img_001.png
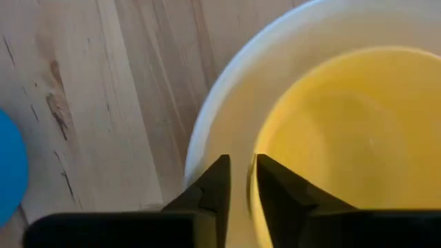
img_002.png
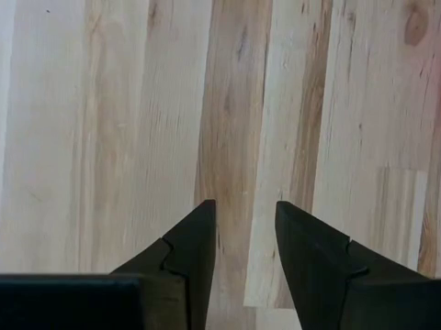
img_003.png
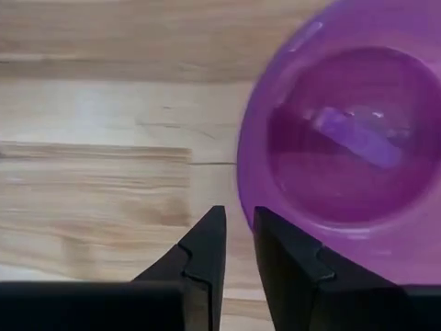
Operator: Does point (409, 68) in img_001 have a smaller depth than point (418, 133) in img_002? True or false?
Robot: True
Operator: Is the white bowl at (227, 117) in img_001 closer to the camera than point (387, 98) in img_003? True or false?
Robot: True
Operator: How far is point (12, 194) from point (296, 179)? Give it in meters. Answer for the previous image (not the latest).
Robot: 0.202
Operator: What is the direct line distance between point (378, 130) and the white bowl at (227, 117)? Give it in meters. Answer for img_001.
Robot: 0.100
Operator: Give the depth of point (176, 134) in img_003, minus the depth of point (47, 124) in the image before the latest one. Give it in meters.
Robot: -0.054
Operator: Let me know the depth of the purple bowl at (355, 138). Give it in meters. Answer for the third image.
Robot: 0.152
